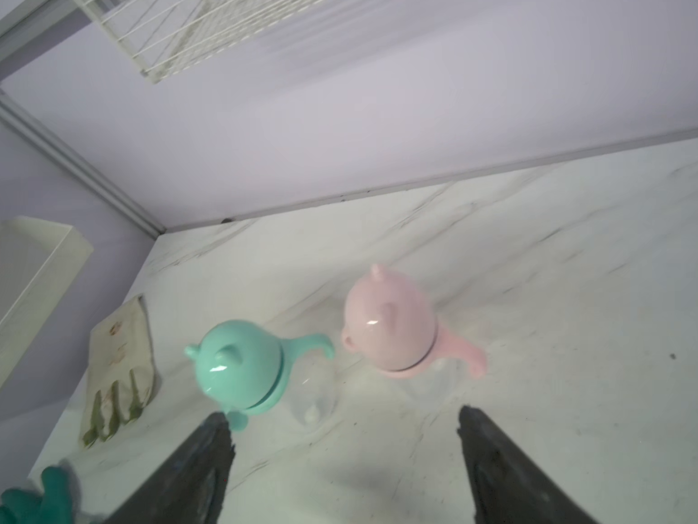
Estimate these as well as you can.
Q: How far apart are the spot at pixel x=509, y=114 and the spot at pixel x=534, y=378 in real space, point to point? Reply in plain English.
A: As the crow flies, the spot at pixel x=509, y=114 to the spot at pixel x=534, y=378 is 323 mm.
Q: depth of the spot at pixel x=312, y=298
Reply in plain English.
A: The spot at pixel x=312, y=298 is at a depth of 473 mm.
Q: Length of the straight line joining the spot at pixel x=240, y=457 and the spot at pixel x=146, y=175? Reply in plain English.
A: The straight-line distance between the spot at pixel x=240, y=457 and the spot at pixel x=146, y=175 is 550 mm.
